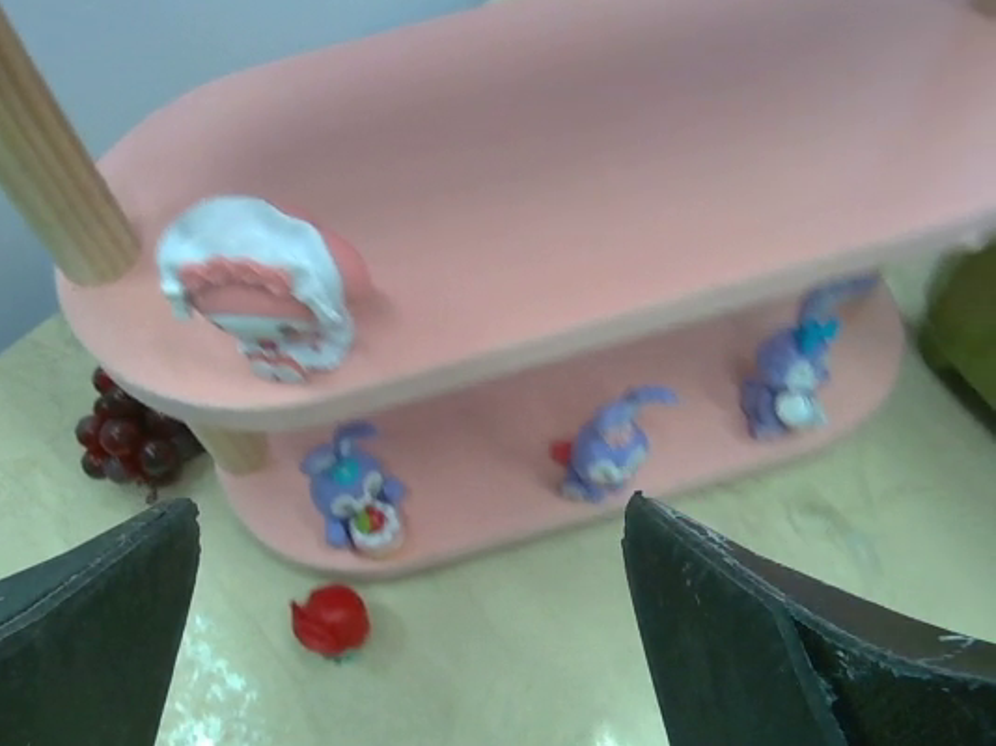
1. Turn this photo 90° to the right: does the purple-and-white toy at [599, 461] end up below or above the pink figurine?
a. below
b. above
a
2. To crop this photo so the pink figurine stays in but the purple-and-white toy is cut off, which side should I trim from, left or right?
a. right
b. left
a
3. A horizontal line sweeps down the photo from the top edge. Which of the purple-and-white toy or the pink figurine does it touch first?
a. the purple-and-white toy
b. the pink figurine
b
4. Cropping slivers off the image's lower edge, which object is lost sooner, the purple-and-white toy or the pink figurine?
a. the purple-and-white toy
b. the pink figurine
a
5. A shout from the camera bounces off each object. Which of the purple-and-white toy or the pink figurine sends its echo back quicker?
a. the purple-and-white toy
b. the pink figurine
b
